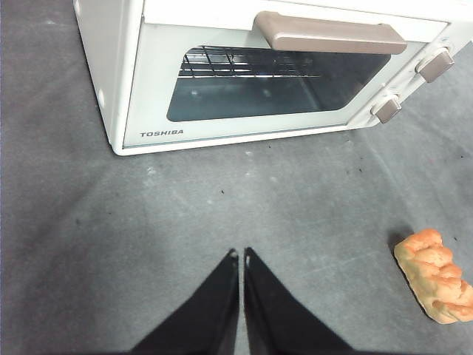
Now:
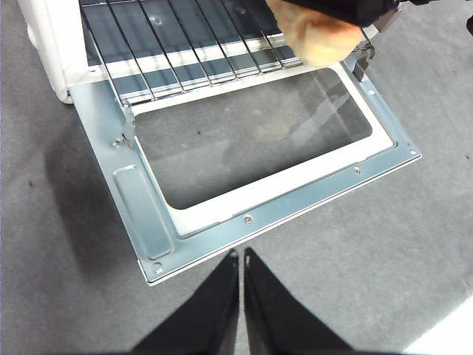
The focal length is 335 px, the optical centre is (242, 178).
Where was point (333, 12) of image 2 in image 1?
moved
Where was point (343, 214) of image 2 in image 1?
[343, 279]
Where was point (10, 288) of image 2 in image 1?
[47, 315]
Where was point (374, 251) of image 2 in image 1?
[370, 317]
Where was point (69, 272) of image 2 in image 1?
[100, 306]
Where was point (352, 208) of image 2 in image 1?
[352, 274]
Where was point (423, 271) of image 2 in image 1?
[414, 341]
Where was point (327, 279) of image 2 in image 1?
hidden
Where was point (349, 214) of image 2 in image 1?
[349, 279]
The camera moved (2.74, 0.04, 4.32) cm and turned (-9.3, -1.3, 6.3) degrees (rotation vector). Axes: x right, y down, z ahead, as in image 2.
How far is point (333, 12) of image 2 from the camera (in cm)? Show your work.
In image 1: it moved, so can't triangulate
Depth: about 22.3 cm
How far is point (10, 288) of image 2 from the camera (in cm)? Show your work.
In image 1: (47, 315)
Lens distortion: small
Without the rotation = (47, 315) rotated by (9.3, 1.3, -6.3) degrees = (79, 272)
Disparity in x = 79 - 10 = 69 px
Pixels from centre = 79 - 242 = -163 px
Depth = (focal length * move right - pixels from centre * move ahead) / disparity = (335 * 2.74 - (-163) * 4.32) / 69 = (917.9 - (-704.16)) / 69 = 1622.06 / 69 = 23.5 cm
